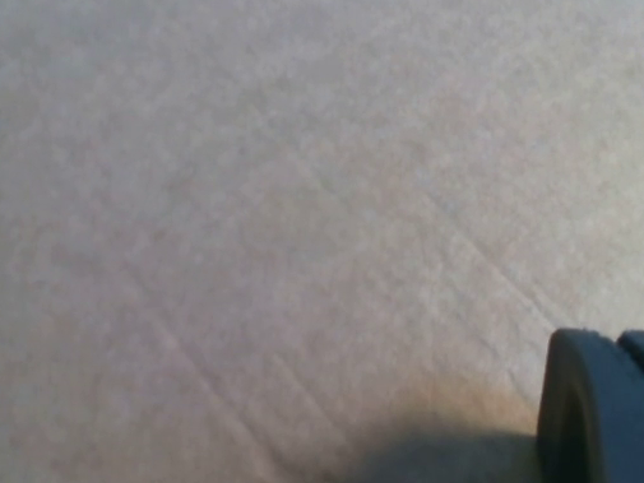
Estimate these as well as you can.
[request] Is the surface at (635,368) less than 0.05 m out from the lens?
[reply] No
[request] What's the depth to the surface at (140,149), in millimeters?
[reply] 143 mm
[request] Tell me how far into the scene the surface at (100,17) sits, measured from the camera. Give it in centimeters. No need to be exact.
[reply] 16 cm
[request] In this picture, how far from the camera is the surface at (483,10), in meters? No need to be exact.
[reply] 0.20 m
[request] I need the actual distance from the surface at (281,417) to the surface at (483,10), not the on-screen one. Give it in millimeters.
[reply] 125 mm
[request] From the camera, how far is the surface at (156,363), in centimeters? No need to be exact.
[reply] 12 cm
